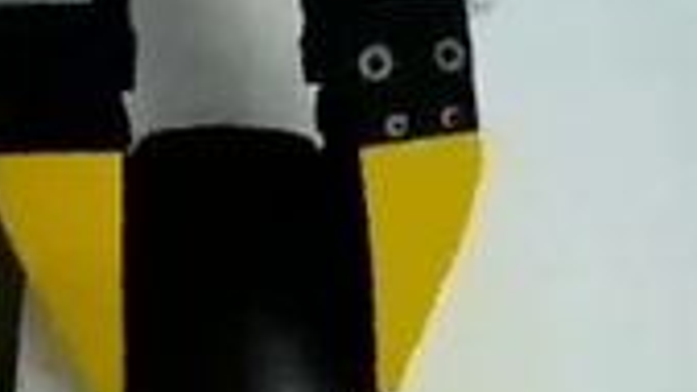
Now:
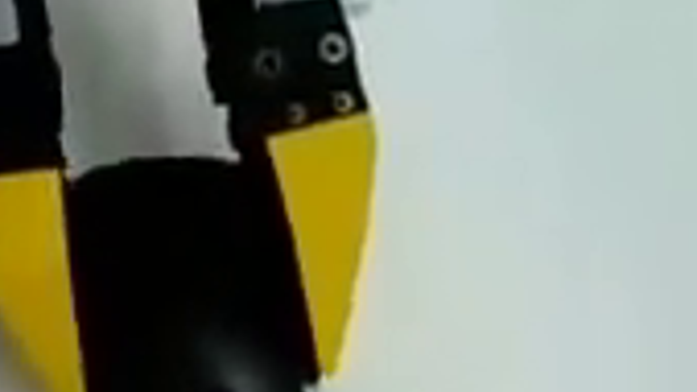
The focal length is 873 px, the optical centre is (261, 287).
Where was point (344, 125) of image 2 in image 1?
[448, 143]
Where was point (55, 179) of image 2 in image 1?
[116, 160]
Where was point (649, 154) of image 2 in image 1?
out of view
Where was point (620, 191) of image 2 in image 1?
out of view
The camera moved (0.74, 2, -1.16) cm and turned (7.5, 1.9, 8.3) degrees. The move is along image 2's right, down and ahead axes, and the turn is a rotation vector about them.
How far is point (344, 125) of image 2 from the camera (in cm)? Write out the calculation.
Match in image 1: (448, 143)
Lens distortion: small
With the camera's turn undone = (448, 143) rotated by (-7.5, -1.9, -8.3) degrees = (401, 236)
Disparity in y = 236 - 125 = 111 px
Pixels from centre = 236 - 287 = -51 px
Depth = (focal length · move down - pixels from centre · move ahead) / disparity = (873 · 2 - (-51) · (-1.16)) / 111 = (1746 - 59.16) / 111 = 1686.84 / 111 = 15.2 cm
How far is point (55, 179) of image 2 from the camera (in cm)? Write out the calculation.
Match in image 1: (116, 160)
Lens distortion: small
With the camera's turn undone = (116, 160) rotated by (-7.5, -1.9, -8.3) degrees = (79, 299)
Disparity in y = 299 - 179 = 120 px
Pixels from centre = 299 - 287 = 12 px
Depth = (focal length · move down - pixels from centre · move ahead) / disparity = (873 · 2 - 12 · (-1.16)) / 120 = (1746 - (-13.92)) / 120 = 1759.92 / 120 = 14.7 cm
